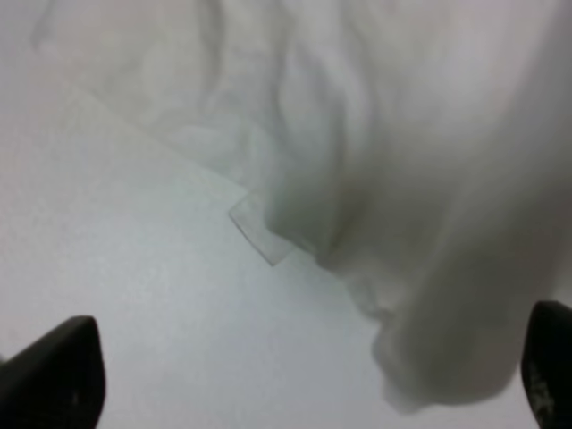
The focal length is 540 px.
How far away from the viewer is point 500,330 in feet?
0.686

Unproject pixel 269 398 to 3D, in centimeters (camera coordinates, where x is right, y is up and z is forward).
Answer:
(-0.7, -7.6, 22.2)

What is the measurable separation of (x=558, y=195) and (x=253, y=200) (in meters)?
0.112

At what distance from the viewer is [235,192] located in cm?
21.3

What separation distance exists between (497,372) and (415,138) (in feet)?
0.314

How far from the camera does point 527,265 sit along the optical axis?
20.4 cm

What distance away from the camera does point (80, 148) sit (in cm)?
21.7

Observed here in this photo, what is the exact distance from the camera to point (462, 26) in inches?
7.72

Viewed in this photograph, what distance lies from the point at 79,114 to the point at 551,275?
0.190 meters

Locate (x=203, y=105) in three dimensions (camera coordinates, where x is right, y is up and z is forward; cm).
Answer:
(-3.2, 4.1, 20.9)

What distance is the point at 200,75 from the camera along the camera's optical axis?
20.8cm

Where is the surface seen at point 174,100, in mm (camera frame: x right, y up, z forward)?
(-43, 43, 210)

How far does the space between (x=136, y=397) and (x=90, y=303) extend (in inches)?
1.72

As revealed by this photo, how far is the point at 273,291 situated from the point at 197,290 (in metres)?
0.031

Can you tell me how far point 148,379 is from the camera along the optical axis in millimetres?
227

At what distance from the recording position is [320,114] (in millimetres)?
205

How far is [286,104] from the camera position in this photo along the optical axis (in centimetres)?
20.6

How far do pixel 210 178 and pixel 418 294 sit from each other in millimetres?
93
